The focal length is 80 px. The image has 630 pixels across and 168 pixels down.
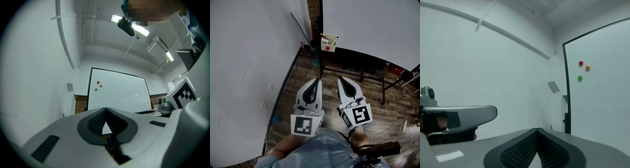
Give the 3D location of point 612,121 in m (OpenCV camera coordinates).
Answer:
(0.415, 0.182, 0.251)

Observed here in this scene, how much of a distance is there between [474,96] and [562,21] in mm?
2117

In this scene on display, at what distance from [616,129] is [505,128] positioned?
35.42 inches

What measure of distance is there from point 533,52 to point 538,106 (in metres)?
0.835

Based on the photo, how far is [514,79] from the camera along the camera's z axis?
3.330 ft

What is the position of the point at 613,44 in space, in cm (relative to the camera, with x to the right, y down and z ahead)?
(50.3, -24.8, 30.2)

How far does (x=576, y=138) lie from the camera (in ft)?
0.214

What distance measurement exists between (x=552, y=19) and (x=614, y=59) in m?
1.796

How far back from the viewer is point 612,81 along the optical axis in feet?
0.962

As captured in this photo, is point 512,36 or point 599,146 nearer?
point 599,146

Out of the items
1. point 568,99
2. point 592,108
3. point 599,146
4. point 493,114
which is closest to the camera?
point 599,146

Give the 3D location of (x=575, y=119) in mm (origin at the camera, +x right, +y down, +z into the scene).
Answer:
(293, 217, 413)

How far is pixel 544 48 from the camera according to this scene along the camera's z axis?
141.3cm

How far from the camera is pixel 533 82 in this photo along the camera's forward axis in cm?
116.2

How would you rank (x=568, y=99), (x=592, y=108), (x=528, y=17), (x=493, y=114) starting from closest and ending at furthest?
(x=493, y=114)
(x=592, y=108)
(x=568, y=99)
(x=528, y=17)

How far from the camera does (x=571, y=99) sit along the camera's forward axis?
46.7 centimetres

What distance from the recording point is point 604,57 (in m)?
0.346

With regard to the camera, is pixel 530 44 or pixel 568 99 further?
pixel 530 44

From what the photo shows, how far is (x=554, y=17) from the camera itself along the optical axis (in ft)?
4.839

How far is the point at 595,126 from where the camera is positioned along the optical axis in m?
0.310

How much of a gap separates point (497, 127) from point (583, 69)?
891 millimetres

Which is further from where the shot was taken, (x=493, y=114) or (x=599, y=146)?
(x=493, y=114)

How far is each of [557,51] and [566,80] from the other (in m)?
1.235
